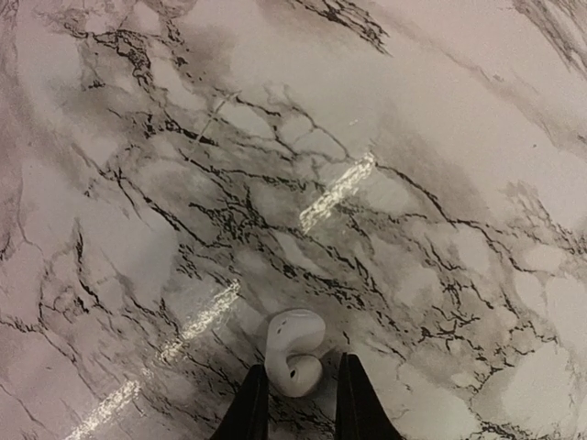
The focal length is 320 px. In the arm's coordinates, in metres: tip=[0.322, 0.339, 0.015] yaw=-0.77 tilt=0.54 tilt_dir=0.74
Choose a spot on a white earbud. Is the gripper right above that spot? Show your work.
White earbud: pixel (296, 332)
Going straight down, the gripper lands at: (289, 376)
Offset right in the image ~ 0.002 m
Offset up in the image ~ 0.016 m
Image right, in the arm's axes = (cos(yaw), sin(yaw)) = (cos(-0.77), sin(-0.77)) = (0.718, -0.696)
Image up, in the arm's axes = (-sin(yaw), cos(yaw)) = (0.696, 0.718)
Move = offset right * image right + offset up * image up = 0.002 * (0.718, -0.696) + 0.016 * (0.696, 0.718) = (0.013, 0.010) m
Goal = tip + move = (0.322, 0.339) + (0.013, 0.010) = (0.335, 0.349) m
Length of the move = sqrt(0.013**2 + 0.010**2) = 0.016 m
Lined up (within 0.02 m)? 0.016 < 0.02, so yes
